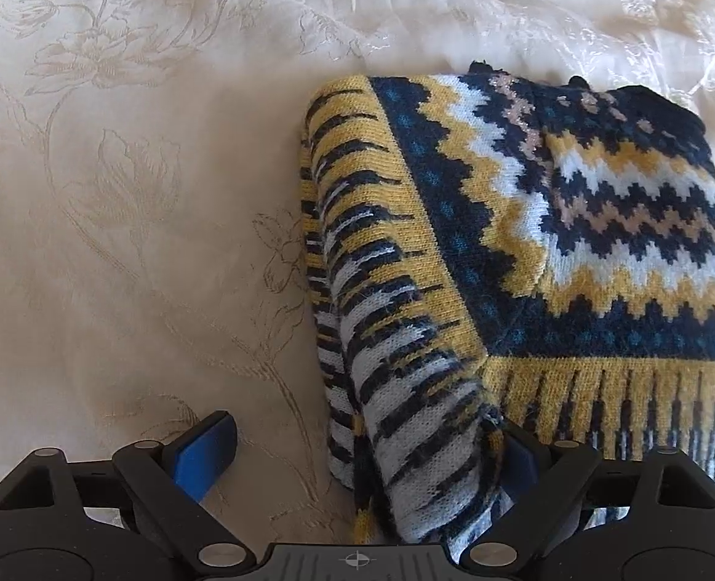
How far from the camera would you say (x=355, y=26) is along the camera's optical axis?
0.201m

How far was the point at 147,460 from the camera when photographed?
85 millimetres

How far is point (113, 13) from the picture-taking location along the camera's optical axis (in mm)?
195

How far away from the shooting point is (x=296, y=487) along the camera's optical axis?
0.451ft

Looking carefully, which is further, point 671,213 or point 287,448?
point 671,213

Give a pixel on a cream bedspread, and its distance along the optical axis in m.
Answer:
(85,181), 0.150 m

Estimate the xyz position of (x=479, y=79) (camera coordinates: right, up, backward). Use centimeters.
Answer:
(5.4, 9.5, -18.6)

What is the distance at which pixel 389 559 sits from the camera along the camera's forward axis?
2.31 inches

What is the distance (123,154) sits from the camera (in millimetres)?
159

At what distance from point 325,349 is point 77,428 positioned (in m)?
0.088

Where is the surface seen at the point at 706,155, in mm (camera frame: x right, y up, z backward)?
(193, 78, -192)

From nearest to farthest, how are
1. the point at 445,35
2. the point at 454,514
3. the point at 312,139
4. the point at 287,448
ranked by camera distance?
the point at 454,514
the point at 287,448
the point at 312,139
the point at 445,35

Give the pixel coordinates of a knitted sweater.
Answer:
(596, 224)

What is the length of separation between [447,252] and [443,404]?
0.051 meters

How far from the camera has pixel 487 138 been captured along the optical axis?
0.169 meters

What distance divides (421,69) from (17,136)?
185 millimetres

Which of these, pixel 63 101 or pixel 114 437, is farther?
pixel 63 101

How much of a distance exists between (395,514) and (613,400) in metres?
0.085

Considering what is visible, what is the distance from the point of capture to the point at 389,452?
0.401 ft
